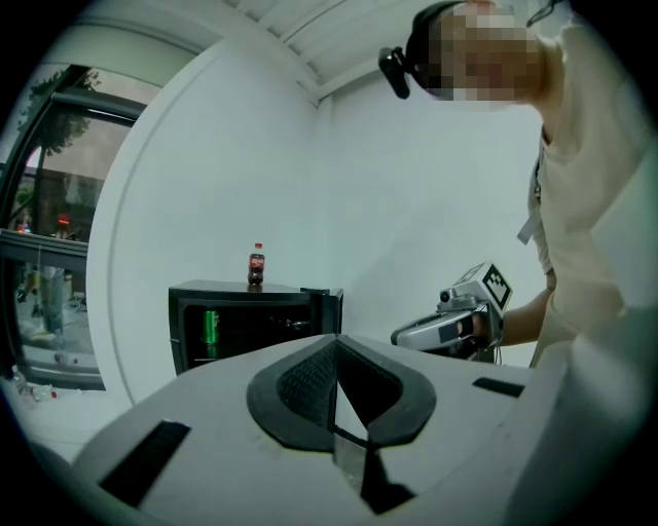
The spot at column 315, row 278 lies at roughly 35 inches from the camera.
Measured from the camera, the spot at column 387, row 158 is 29 inches away.
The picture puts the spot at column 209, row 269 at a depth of 21 inches.
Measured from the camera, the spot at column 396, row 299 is 26 inches away.
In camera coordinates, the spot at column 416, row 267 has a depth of 25 inches.
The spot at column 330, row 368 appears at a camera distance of 4 inches.
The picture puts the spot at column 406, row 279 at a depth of 25 inches.
